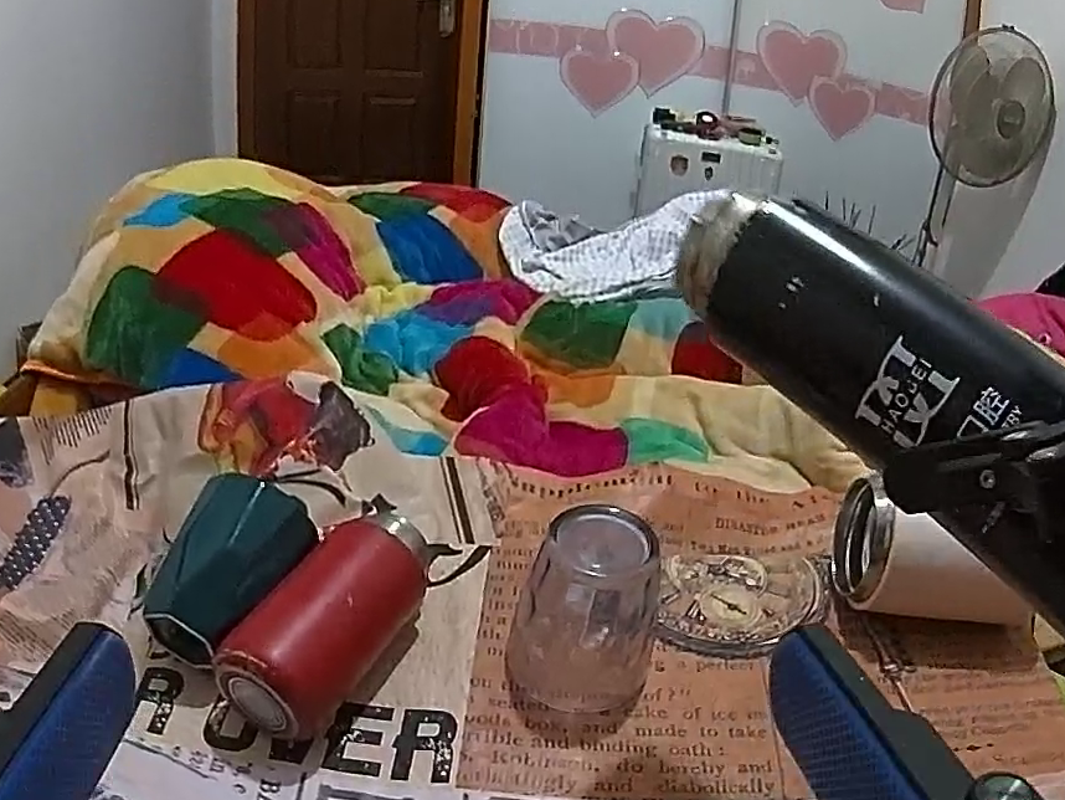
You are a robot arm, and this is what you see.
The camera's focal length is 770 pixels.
- In the frame, which way do you look from the dark green cup to find the red bottle: down or up?
= down
- Is the red bottle too wide for a parallel gripper with a 30 mm stroke?
= Yes.
- Tell me which way the red bottle should move sideways to be centred in the frame.
= right
